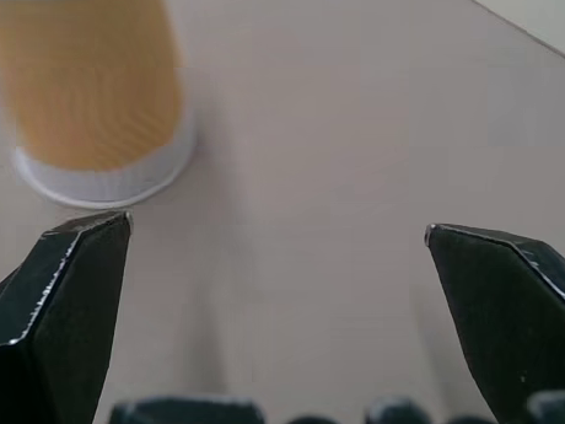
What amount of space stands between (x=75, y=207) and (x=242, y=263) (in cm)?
6.7

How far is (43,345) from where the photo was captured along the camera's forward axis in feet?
0.192

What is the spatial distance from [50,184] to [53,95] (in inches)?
1.88

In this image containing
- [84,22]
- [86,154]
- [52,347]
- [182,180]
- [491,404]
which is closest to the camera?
[52,347]

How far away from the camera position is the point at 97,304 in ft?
0.254

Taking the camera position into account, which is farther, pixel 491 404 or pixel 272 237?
pixel 272 237

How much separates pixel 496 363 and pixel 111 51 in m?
0.121

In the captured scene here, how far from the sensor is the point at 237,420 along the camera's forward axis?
54 mm

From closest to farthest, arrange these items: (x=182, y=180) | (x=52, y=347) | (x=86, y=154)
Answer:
(x=52, y=347) < (x=86, y=154) < (x=182, y=180)

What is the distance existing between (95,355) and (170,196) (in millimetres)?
116

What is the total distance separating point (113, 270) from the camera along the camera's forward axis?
8.7 centimetres

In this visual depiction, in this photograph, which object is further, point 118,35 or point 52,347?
point 118,35

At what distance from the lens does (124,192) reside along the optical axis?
17.2 centimetres

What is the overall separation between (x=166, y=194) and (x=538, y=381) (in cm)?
14.4

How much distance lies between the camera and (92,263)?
7.5 centimetres

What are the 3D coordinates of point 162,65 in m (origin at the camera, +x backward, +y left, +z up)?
(-0.157, 0.040, 0.049)

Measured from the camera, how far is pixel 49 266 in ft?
0.216

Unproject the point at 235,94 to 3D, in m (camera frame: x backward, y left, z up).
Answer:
(-0.218, 0.021, 0.054)

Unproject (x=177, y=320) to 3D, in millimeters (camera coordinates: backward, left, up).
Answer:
(-156, 34, -35)

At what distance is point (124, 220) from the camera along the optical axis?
10.1cm

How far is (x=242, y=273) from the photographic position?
0.554ft

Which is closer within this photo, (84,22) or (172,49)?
(84,22)

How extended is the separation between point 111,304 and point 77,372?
0.019m
